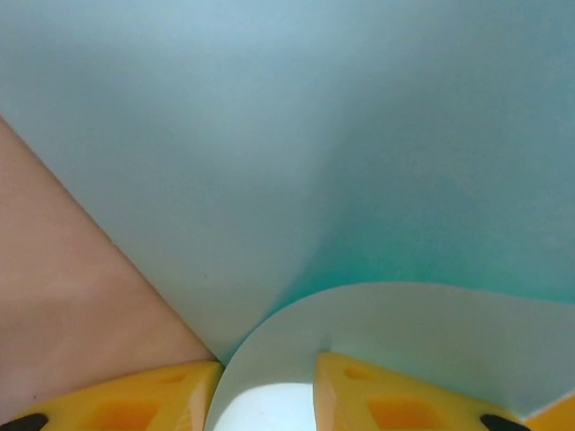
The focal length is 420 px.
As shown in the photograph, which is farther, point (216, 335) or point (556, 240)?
point (216, 335)

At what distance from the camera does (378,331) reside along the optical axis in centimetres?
7.8

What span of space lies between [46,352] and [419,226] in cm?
6.5

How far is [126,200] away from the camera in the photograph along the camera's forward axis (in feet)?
0.212

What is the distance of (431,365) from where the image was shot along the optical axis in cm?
7.4

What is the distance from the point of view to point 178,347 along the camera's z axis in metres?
0.082

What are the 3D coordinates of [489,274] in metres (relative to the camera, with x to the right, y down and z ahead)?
(0.029, 0.008, 0.063)

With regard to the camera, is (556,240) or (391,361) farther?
(391,361)

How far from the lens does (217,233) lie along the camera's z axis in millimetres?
71

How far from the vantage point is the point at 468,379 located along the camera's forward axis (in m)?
0.072

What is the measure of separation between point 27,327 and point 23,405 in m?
0.015

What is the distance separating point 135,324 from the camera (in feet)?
0.246

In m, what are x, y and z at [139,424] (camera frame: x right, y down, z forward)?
(-0.025, 0.035, 0.069)

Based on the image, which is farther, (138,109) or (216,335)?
(216,335)

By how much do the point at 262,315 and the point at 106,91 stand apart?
1.90 inches

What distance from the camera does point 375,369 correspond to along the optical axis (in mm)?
81

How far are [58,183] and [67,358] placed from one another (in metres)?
0.031

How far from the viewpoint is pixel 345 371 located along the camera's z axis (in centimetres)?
8.0

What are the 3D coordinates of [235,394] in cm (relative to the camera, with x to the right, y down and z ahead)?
(-1.1, 3.7, 8.6)

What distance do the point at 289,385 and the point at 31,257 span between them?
0.181ft
